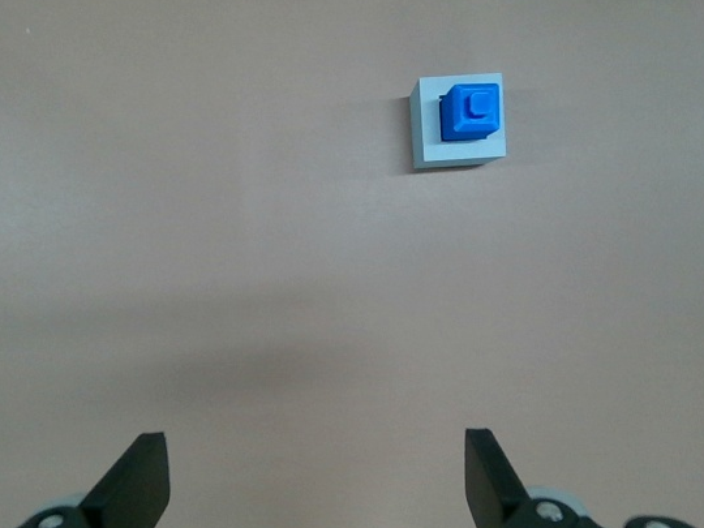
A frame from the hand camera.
Query: Range to the spot at pixel column 154, row 236, in mm? Just the number.
Result: 624
Query: I'd like the distance from the camera to the spot at pixel column 469, row 61. (Unit: mm) Just the number.
Result: 614
Query: How far is the spot at pixel column 387, row 456 from me, looking through this camera, in mm? Just the number.
Result: 650
